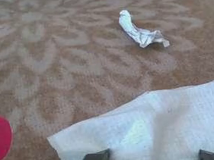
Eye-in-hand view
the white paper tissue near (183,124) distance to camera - 23.1 centimeters.
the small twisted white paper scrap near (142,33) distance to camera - 33.8 centimeters.
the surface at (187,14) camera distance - 39.9 centimeters.
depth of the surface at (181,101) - 25.2 centimeters.
